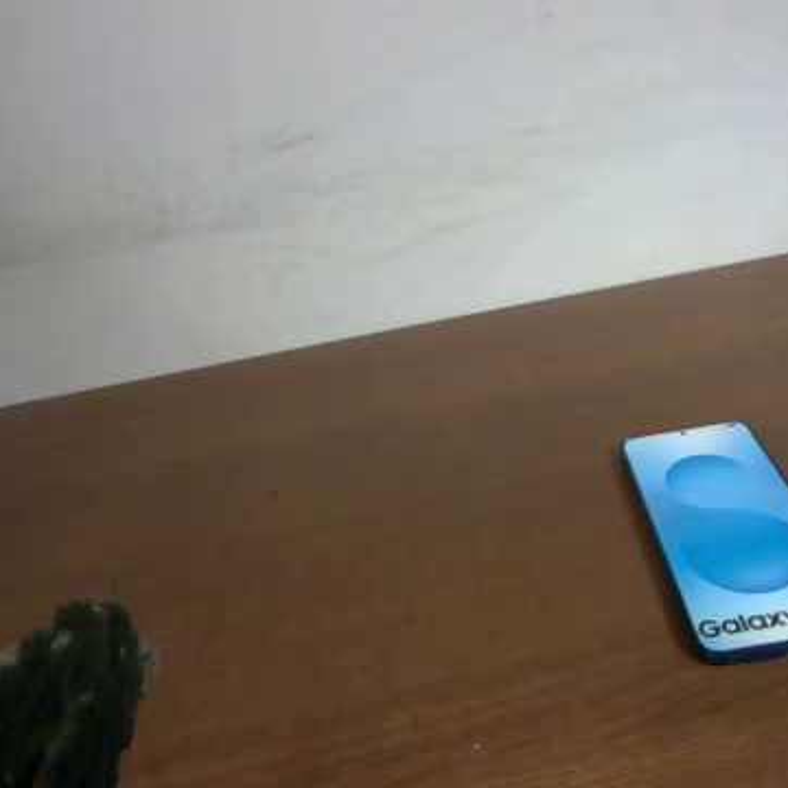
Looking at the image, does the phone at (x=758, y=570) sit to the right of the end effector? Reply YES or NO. YES
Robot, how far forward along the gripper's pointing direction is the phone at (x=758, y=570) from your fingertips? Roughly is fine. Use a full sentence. Along the gripper's pointing direction, the phone at (x=758, y=570) lies ahead of the fingertips by 18 centimetres.
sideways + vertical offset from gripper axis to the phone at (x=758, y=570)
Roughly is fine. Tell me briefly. It's 12 centimetres right and 14 centimetres down.
